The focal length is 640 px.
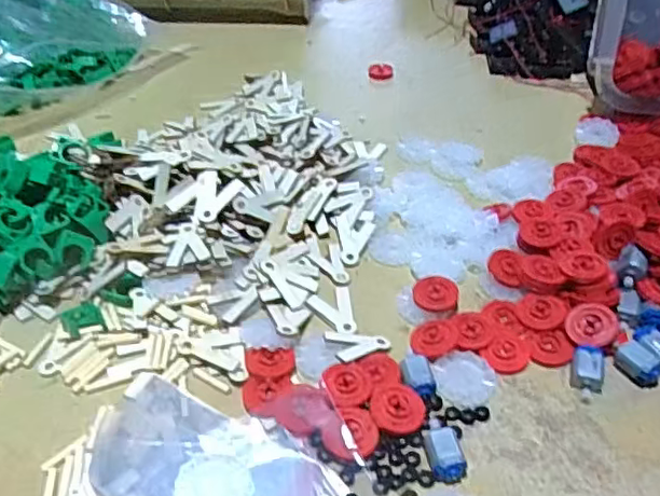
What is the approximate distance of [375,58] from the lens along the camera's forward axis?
76.3cm

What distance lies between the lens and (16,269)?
0.446 m

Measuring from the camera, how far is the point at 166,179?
0.508 metres

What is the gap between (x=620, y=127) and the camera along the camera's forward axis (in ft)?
2.094

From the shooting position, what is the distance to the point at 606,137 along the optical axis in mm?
611

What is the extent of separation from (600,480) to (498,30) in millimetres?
552

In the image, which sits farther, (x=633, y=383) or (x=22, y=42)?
(x=22, y=42)

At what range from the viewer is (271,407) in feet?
1.293

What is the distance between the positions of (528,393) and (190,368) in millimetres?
219

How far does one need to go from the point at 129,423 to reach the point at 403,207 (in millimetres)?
275

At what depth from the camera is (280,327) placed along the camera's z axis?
0.430m

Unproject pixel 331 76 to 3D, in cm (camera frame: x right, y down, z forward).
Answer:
(0.2, -19.6, 72.8)

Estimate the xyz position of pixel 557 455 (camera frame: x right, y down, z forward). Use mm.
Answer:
(133, 121, 374)

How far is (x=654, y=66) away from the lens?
64.4 cm

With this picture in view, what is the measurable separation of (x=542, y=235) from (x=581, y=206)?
5.4cm

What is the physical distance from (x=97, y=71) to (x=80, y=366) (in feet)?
1.333

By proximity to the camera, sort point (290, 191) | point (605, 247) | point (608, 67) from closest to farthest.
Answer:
point (605, 247) → point (290, 191) → point (608, 67)

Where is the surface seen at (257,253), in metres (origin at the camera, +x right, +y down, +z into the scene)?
(-0.056, 0.005, 0.489)

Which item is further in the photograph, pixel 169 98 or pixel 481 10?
pixel 481 10

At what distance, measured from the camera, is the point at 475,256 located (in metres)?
0.491

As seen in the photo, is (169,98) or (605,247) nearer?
(605,247)

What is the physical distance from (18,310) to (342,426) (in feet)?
0.827

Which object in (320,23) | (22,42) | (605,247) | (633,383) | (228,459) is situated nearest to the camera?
(228,459)
